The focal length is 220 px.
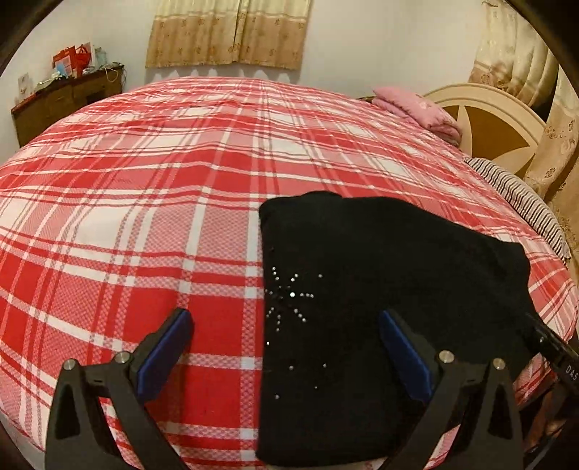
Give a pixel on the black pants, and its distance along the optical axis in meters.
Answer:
(380, 289), 0.110 meters

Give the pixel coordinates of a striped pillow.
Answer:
(521, 202)

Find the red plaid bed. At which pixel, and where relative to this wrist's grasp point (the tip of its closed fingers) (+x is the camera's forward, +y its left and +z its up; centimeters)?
(144, 180), offset (4.0, 12.8, 9.6)

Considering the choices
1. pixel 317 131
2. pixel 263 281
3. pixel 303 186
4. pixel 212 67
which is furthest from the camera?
pixel 212 67

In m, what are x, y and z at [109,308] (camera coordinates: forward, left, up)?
(0.098, 0.103, -0.037)

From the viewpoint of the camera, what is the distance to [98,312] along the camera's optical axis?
94 mm

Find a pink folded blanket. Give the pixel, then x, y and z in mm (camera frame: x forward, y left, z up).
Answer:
(419, 112), at (893, -764, 750)

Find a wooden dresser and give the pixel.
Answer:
[65, 101]

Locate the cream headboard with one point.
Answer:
(496, 126)

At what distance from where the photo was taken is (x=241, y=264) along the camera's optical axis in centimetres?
13.5

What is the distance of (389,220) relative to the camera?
12.9cm

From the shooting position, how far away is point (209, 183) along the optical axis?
17.8 cm

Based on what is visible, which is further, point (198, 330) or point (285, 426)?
point (198, 330)

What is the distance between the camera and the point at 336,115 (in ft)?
1.618

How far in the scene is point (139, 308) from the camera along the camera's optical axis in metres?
0.104

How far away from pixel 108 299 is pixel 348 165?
0.285 metres

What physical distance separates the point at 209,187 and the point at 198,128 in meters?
0.167

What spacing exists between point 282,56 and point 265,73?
24.4 centimetres

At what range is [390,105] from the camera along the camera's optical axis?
3.548 feet

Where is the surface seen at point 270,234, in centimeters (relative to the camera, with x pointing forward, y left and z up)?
(13.9, 0.8, 0.8)

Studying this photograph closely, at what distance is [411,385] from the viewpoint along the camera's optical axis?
6.3 centimetres

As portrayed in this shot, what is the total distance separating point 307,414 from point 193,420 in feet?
0.184
